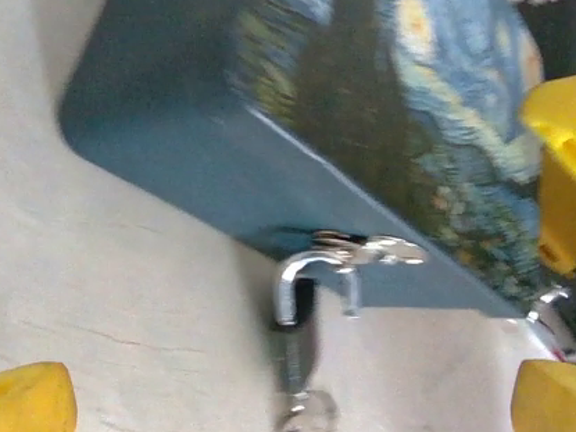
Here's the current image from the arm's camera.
In the depth comparison of the hasp at (376,254) and the padlock at (296,345), the closer one is the hasp.
Along the camera's viewing axis, point (214,291) is 19.1 cm out.
The range from the camera to the blue-and-yellow painted tin at (268,32) is 10.9 cm.
